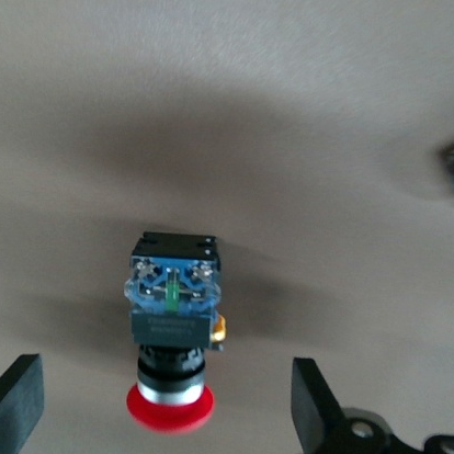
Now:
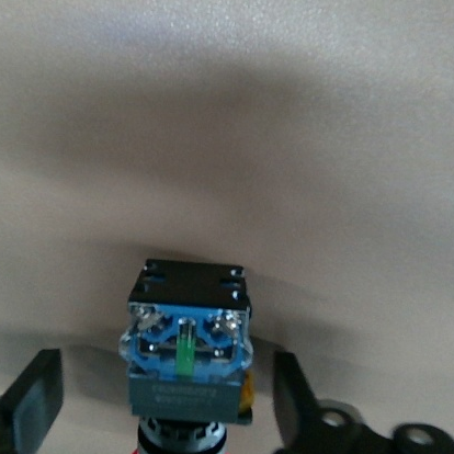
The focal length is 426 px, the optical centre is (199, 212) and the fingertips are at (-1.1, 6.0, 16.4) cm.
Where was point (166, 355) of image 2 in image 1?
[158, 296]
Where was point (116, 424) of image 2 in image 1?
[120, 366]
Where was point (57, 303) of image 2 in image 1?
[74, 267]
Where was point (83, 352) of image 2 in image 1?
[93, 309]
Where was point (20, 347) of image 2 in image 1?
[42, 304]
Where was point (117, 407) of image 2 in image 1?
[119, 354]
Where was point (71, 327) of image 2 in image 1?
[86, 286]
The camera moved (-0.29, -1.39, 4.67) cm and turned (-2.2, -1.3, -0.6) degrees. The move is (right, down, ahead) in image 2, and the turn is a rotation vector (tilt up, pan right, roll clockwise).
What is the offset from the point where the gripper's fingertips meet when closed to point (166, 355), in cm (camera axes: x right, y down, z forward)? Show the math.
Match in image 1: (158, 296)
Lens distortion: small
Corrected for the turn = (158, 296) rotated by (2.2, 1.3, 0.6) degrees = (167, 279)
Disparity in y = 279 − 355 = -76 px
Pixels from centre = 279 − 212 = 67 px
Depth = (focal length × move down − pixels from centre × move ahead) ÷ disparity = (426 × (-1.39) − 67 × 4.67) ÷ (-76) = (-592.14 − 312.89) ÷ (-76) = -905.03 ÷ (-76) = 11.9 cm
Right of the camera = (x − centre x) × depth ÷ focal length = (166 − 199) × 11.9 ÷ 426 = -0.9 cm
Down from the camera = (y − centre y) × depth ÷ focal length = (355 − 212) × 11.9 ÷ 426 = 4.0 cm
Offset = (right, down, depth) − fingertips = (-0.9, 4.0, 11.9) − (-1.1, 6.0, 16.4) = (0.2, -2.0, -4.5) cm
If I closed now, would that point be between the fingertips? no
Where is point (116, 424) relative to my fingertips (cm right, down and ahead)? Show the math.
Match in image 1: (120, 366)
Lens distortion: small
Corrected for the turn = (120, 366) rotated by (2.2, 1.3, 0.6) degrees = (129, 346)
Disparity in y = 346 − 424 = -78 px
Pixels from centre = 346 − 212 = 134 px
Depth = (focal length × move down − pixels from centre × move ahead) ÷ disparity = (426 × (-1.39) − 134 × 4.67) ÷ (-78) = (-592.14 − 625.78) ÷ (-78) = -1217.92 ÷ (-78) = 15.6 cm
Right of the camera = (x − centre x) × depth ÷ focal length = (116 − 199) × 15.6 ÷ 426 = -3.0 cm
Down from the camera = (y − centre y) × depth ÷ focal length = (424 − 212) × 15.6 ÷ 426 = 7.8 cm
Offset = (right, down, depth) − fingertips = (-3.0, 7.8, 15.6) − (-1.1, 6.0, 16.4) = (-1.9, 1.8, -0.8) cm
If I closed now, would that point be between the fingertips? maybe
